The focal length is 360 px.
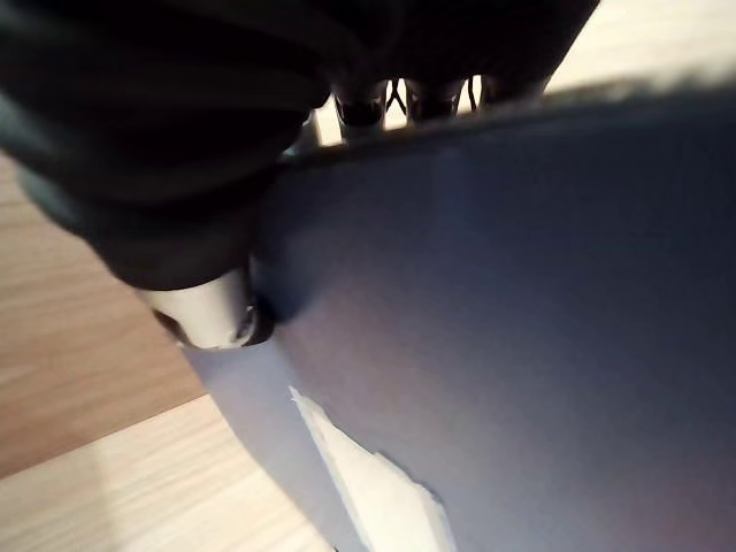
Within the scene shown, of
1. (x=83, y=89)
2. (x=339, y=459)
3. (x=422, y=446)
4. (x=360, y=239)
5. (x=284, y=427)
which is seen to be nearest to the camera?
(x=83, y=89)

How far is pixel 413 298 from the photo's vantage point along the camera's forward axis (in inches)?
2.54

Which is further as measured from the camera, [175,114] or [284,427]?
[284,427]

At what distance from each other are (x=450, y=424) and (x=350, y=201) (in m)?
0.05

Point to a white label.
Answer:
(375,489)

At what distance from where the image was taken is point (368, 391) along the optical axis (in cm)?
9.3

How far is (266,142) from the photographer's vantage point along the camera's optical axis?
6.2 cm

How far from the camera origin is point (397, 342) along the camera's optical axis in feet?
0.24

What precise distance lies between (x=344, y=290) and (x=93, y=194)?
0.05m

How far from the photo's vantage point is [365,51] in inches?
2.31

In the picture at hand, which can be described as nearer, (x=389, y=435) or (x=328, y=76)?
(x=328, y=76)

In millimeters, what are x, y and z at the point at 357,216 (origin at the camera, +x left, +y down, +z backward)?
(-1, -14, -64)

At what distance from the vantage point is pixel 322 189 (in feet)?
0.22

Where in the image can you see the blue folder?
(518, 321)

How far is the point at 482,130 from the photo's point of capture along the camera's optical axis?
1.70 inches

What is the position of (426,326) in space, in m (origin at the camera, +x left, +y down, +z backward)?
(-0.014, 0.006, -0.066)

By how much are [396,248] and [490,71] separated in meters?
0.05

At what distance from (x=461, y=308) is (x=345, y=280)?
0.086 feet

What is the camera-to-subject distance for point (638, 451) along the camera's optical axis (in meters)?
0.05
